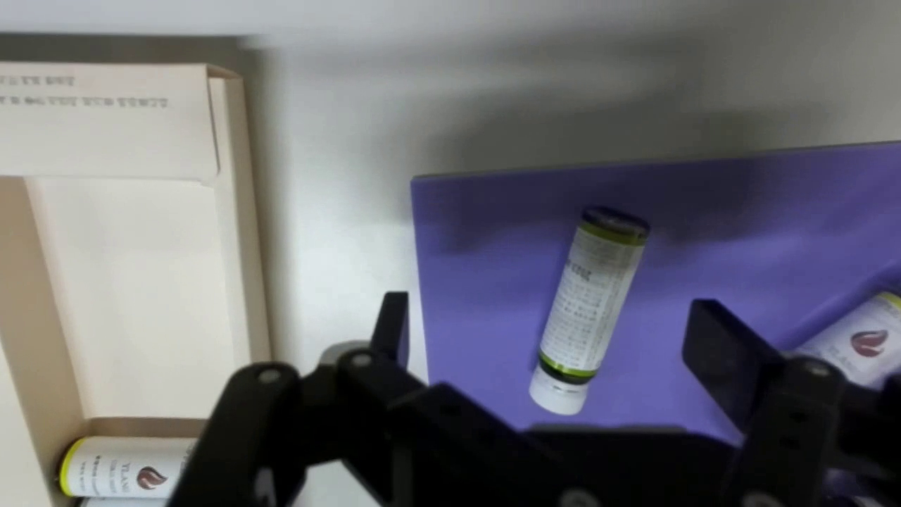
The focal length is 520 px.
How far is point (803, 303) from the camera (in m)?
0.207
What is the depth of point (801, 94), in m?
0.180
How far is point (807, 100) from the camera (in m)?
0.181
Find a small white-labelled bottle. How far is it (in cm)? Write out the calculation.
Position in the image: (590, 303)
Endpoints: (552, 412), (619, 213)
Apparent span = sqrt((619 - 552)^2 + (412 - 213)^2) = 210 px
True span ≈ 8.4 cm
Distance = focal length * true span / apparent span = 520 * 8.4 / 210 = 20.8 cm
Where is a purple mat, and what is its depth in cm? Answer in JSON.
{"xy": [478, 282], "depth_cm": 20.6}
